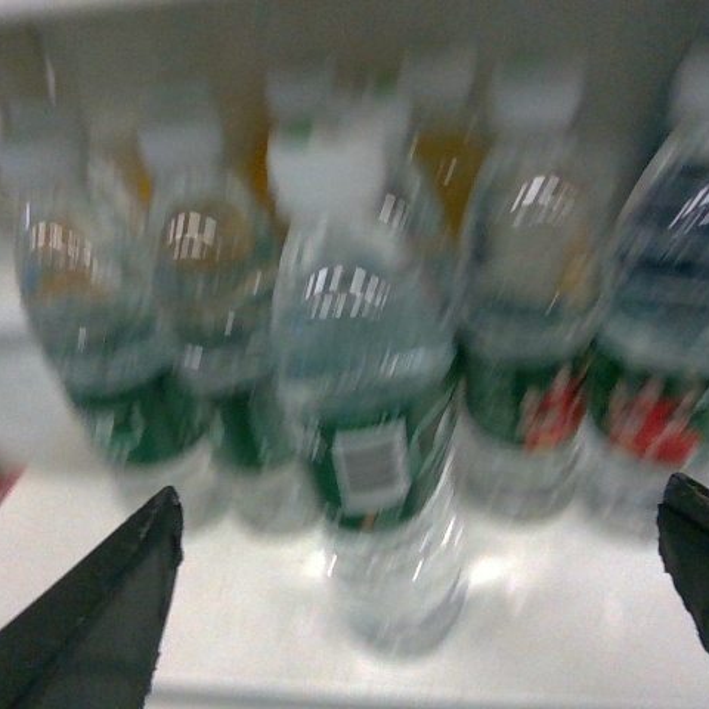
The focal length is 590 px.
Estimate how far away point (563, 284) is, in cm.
23.4
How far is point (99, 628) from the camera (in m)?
0.073
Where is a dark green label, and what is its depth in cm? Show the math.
Pixel: (525, 405)
Endpoints: (466, 400), (584, 403)
Span in pixels = √((584 - 466)² + (403 - 400)²) = 118 px
True span ≈ 5.4 cm
Distance from the camera = focal length × true span / span in pixels = 590 × 5.4 / 118 = 27.0 cm
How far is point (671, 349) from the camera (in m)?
0.228
